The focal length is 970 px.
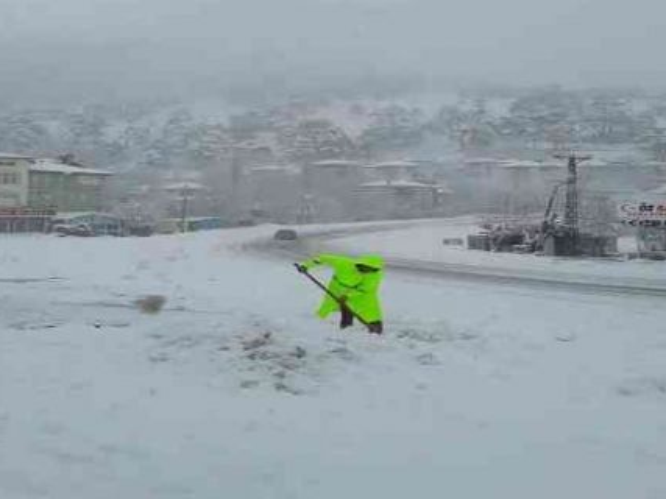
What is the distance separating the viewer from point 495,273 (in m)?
33.5

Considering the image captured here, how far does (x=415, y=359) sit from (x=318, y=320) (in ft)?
12.0

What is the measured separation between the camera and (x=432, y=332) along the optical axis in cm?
1363

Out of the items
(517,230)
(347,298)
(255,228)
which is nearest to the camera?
(347,298)

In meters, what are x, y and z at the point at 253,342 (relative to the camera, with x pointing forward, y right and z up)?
(11.06, -0.91, -1.06)

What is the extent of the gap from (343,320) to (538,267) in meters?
27.2

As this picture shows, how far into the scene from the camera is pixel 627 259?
46387mm

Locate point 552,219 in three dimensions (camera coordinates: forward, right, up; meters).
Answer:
(57.34, 12.99, 1.80)

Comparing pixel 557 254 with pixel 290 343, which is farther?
pixel 557 254

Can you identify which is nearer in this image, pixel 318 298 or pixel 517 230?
pixel 318 298

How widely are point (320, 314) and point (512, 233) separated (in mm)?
46952

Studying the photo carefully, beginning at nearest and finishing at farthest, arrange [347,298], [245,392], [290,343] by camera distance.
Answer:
[245,392], [290,343], [347,298]

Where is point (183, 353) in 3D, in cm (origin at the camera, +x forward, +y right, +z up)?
(1063, -165, -114)

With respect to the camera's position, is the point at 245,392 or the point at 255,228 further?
the point at 255,228

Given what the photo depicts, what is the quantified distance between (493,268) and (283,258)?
28.4 ft

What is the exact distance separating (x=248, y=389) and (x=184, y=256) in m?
28.9

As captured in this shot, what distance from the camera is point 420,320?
15.4 metres

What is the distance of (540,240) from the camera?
5468 cm

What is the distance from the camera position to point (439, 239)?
219ft

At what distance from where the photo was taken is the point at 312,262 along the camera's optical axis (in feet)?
47.0

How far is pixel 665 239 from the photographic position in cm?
4976

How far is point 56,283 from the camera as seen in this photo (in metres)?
22.3

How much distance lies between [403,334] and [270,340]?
2.77 m
